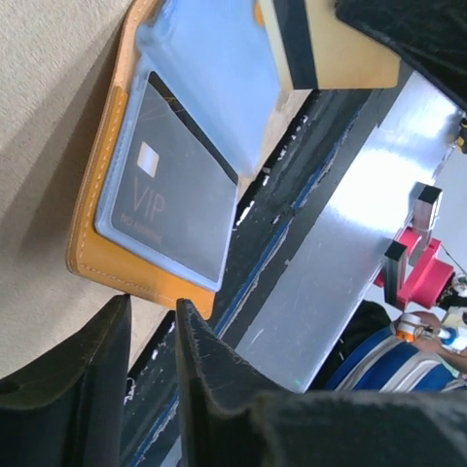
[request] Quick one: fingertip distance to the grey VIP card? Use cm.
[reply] Approximately 3.9 centimeters.
